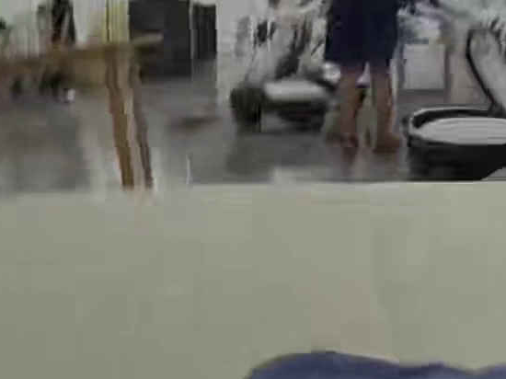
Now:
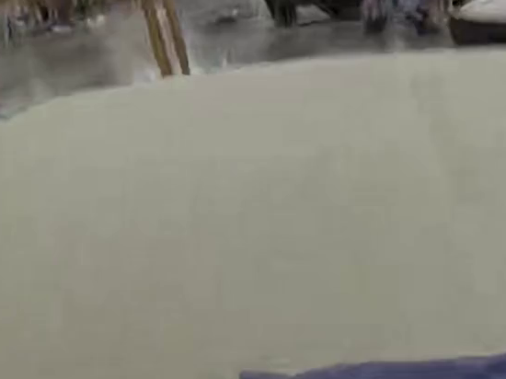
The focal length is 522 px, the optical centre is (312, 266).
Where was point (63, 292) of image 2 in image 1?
out of view
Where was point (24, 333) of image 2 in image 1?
out of view
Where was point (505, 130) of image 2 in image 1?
[425, 279]
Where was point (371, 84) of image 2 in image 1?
[309, 221]
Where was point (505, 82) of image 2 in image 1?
[436, 224]
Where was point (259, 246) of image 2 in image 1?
out of view
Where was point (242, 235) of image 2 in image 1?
[166, 375]
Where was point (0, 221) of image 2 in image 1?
out of view
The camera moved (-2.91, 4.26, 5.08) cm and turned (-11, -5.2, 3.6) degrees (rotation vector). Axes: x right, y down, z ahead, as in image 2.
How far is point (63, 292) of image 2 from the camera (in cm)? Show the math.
Same point in image 1: out of view, so can't triangulate
Depth by eye ≈ 38.9 cm
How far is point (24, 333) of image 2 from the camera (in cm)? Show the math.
Same point in image 1: out of view, so can't triangulate
Depth by eye ≈ 35.1 cm
